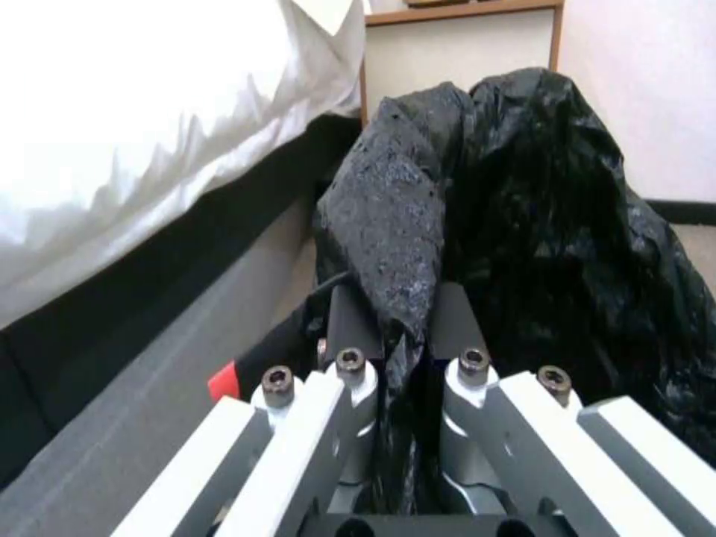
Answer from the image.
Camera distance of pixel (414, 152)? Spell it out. One hundred thirty-one millimetres
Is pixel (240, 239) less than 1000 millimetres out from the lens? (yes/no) Yes
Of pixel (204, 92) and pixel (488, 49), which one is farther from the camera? Pixel (488, 49)
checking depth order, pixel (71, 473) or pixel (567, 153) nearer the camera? Pixel (567, 153)
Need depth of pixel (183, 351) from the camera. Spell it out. Four hundred ninety-three millimetres
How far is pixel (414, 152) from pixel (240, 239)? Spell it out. Five hundred twenty-nine millimetres
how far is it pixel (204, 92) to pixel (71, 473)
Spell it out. Three hundred thirty millimetres
